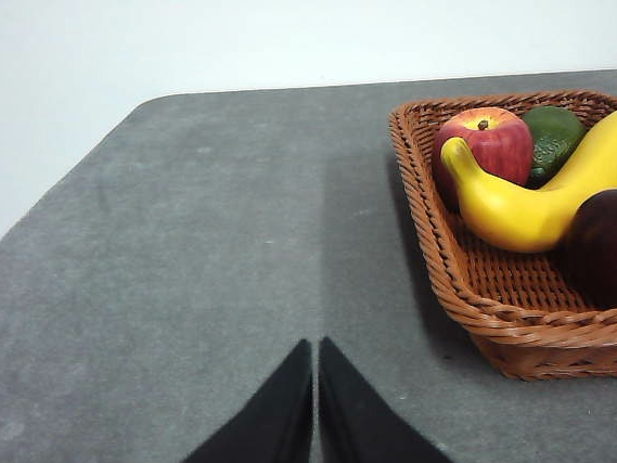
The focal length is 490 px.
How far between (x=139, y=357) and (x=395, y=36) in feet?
1.817

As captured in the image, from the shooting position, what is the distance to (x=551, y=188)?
1.031ft

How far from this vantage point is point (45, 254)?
0.381 meters

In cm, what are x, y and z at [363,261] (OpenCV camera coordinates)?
(3.9, 2.1, 34.5)

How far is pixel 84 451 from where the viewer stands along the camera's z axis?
235 millimetres

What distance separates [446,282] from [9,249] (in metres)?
0.339

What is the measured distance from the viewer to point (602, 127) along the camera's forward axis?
0.348 metres

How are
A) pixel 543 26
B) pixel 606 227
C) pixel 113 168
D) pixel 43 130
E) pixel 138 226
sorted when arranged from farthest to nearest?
pixel 43 130 > pixel 543 26 > pixel 113 168 > pixel 138 226 > pixel 606 227

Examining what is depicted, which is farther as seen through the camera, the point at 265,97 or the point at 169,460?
the point at 265,97

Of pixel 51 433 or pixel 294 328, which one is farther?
pixel 294 328

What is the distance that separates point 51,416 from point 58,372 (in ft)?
0.102

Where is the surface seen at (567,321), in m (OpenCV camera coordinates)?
(0.106, 0.037, 0.200)

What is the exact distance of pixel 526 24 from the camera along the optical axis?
0.659 meters

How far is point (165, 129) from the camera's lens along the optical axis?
0.609 metres

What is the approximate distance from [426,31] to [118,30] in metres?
0.413

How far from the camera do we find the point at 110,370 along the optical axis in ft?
0.909

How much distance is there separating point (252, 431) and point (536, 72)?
2.432ft

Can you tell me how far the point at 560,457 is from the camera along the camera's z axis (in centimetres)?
21.6

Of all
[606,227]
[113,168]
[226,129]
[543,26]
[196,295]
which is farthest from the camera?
[543,26]

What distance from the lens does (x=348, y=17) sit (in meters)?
0.656

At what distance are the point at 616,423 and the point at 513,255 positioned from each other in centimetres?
12.0

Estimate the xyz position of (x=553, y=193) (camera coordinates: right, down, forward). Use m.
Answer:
(0.150, -0.023, 0.302)

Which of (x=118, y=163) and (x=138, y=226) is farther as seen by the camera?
(x=118, y=163)
